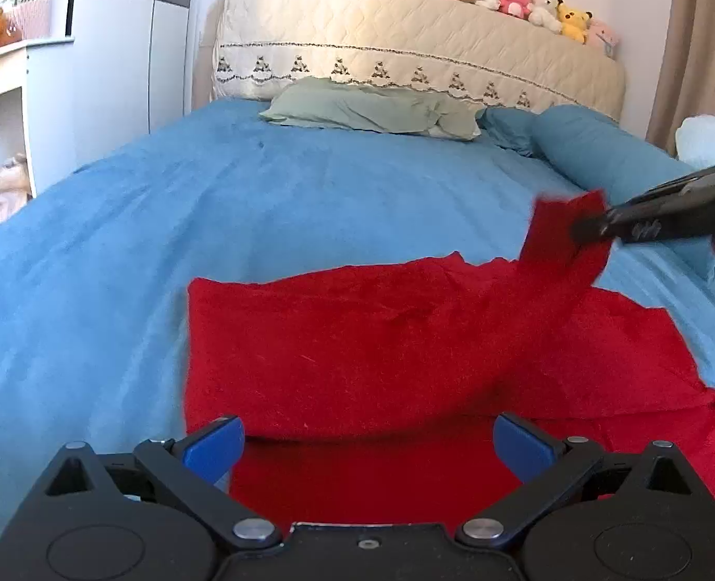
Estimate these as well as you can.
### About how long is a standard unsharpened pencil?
A standard unsharpened pencil is about 19 centimetres long.

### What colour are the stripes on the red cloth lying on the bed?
The red cloth has no stripes; it is plain red.

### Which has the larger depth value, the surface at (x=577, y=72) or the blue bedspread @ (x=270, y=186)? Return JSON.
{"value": "surface at (x=577, y=72)"}

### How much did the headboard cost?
I can't tell the headboard's price from a photo.

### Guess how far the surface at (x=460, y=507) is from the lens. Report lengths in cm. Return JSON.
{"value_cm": 16.8}

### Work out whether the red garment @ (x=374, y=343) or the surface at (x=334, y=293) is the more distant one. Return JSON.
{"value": "surface at (x=334, y=293)"}

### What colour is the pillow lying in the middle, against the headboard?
Pale green.

